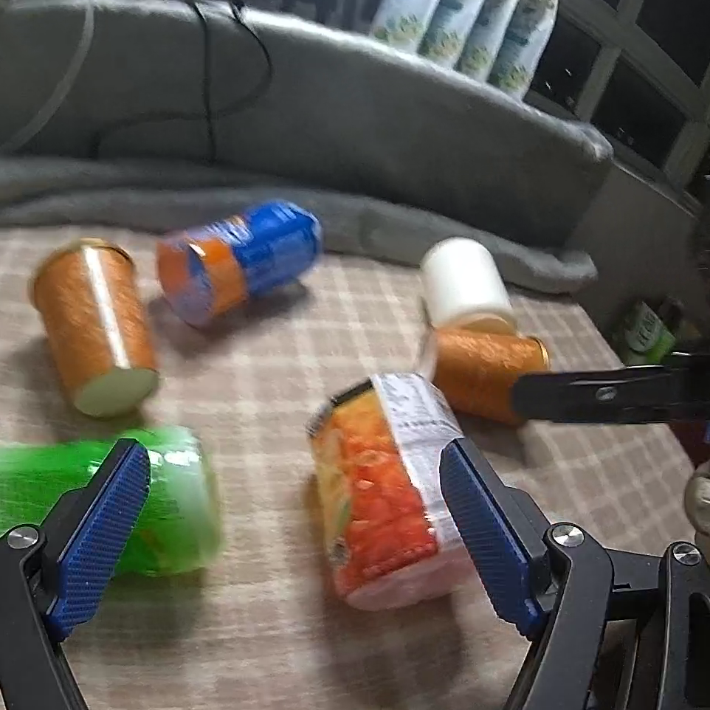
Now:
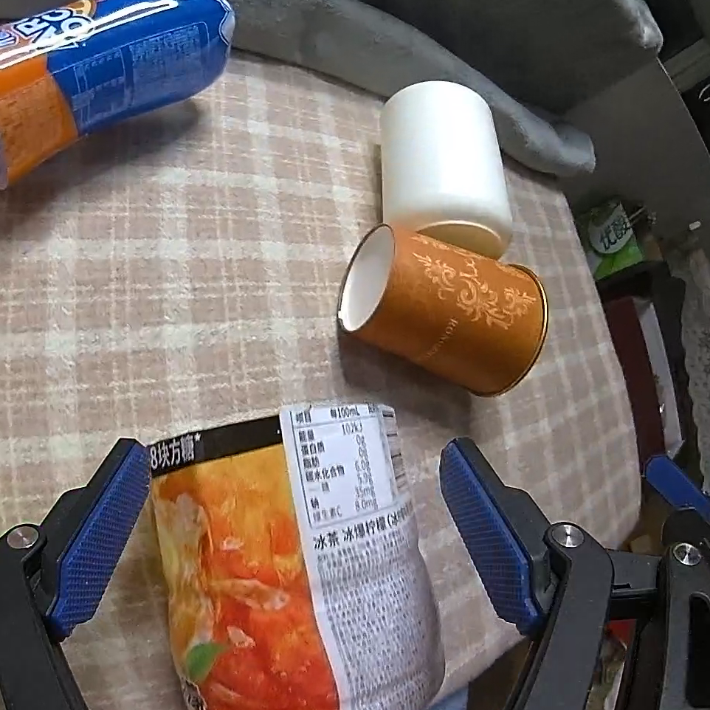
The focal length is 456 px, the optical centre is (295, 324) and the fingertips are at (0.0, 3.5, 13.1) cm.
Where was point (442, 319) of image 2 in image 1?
[475, 368]
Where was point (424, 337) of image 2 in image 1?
[467, 385]
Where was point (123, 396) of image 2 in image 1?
[289, 435]
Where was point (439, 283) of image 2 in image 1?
[467, 348]
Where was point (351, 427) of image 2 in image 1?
[408, 382]
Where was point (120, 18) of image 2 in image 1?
[263, 227]
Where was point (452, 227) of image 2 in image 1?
[473, 323]
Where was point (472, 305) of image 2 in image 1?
[493, 358]
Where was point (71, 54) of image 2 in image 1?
[242, 246]
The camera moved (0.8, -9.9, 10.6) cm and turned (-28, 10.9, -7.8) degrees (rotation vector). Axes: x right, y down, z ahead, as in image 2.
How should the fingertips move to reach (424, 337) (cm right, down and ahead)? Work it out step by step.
In image 1: (467, 385)
Lens distortion: small
Corrected for the turn = (467, 385) rotated by (28, -10.9, 7.8) degrees = (383, 175)
Parallax in y = 175 - 337 = -162 px
Pixels from centre = 175 - 324 = -149 px
Depth = (focal length * move down - pixels from centre * move ahead) / parallax = (456 * (-9.9) - (-149) * 10.6) / (-162) = (-4514.4 - (-1579.4)) / (-162) = -2935 / (-162) = 18.1 cm
Right of the camera: about 5.3 cm
Down from the camera: about 0.5 cm
Offset = (right, down, depth) - fingertips = (5.3, 0.5, 18.1) - (0.0, 3.5, 13.1) = (5.3, -3.0, 5.0) cm
Between the fingers? no
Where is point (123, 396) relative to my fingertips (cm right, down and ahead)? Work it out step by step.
In image 1: (289, 435)
Lens distortion: small
Corrected for the turn = (289, 435) rotated by (28, -10.9, 7.8) degrees = (199, 199)
Parallax in y = 199 - 396 = -197 px
Pixels from centre = 199 - 324 = -125 px
Depth = (focal length * move down - pixels from centre * move ahead) / parallax = (456 * (-9.9) - (-125) * 10.6) / (-197) = (-4514.4 - (-1325)) / (-197) = -3189.4 / (-197) = 16.2 cm
Right of the camera: about -6.5 cm
Down from the camera: about 2.7 cm
Offset = (right, down, depth) - fingertips = (-6.5, 2.7, 16.2) - (0.0, 3.5, 13.1) = (-6.5, -0.8, 3.1) cm
Between the fingers? no
